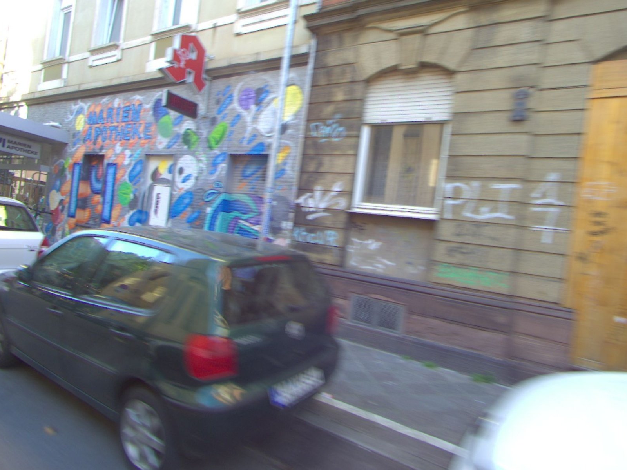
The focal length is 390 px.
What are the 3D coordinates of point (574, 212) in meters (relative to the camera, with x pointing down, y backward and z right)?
(-0.25, -4.27, 2.97)

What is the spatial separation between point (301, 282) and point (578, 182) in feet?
11.7

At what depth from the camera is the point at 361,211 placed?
5.84 metres

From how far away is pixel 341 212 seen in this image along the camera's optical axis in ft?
19.1

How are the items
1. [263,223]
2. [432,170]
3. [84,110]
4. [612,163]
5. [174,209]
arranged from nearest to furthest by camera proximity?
[612,163]
[432,170]
[263,223]
[174,209]
[84,110]

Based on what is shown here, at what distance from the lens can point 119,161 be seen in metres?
9.36

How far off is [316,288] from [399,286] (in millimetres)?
2431

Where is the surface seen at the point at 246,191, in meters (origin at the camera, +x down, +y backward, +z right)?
(-0.78, -7.31, -1.24)

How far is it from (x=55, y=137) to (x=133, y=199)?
3549mm

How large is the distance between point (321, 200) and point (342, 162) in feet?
2.12

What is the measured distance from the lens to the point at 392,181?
610 centimetres

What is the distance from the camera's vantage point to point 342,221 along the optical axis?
19.0ft

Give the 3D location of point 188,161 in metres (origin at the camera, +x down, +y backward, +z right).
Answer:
(-1.43, -8.01, -2.53)

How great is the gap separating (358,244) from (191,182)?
3990mm

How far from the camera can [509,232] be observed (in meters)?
4.54

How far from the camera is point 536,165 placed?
4533 mm

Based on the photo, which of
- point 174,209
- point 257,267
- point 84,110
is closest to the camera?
point 257,267

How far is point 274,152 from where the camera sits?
6.26m

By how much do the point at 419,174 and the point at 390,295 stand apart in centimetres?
188

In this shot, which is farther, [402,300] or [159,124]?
[159,124]

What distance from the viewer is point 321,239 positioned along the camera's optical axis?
597 cm

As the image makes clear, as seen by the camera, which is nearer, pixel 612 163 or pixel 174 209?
pixel 612 163

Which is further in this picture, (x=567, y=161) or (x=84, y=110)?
(x=84, y=110)
